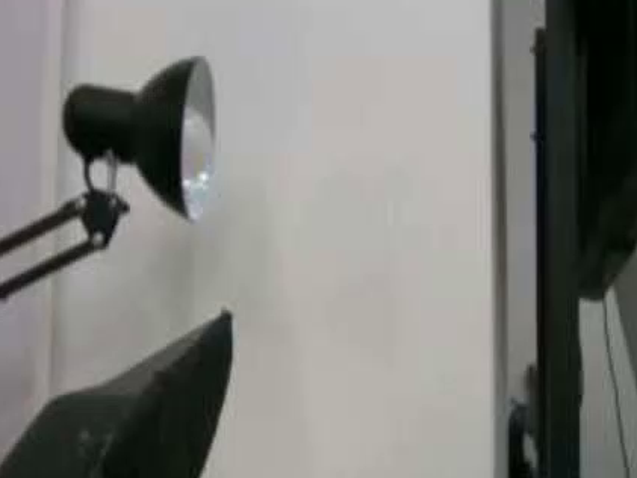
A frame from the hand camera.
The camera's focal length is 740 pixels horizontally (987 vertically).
quick check: the point at [625, 380] or the point at [466, 318] closer to cam? Tell me briefly.
Closer: the point at [466, 318]
Camera distance of the point at [363, 58]? Answer in centimetres. Tell me briefly.
Depth: 91.2 centimeters.
How much distance lies between the point at [363, 58] and the point at [289, 353], point to point? Answer in centimetres. Answer in a sentence.
The distance is about 27.9 centimeters.
Work out how far the point at [6, 318] is from the camera's viewpoint. Answer in centimetres. Tell me briefly.
Depth: 94.2 centimeters.
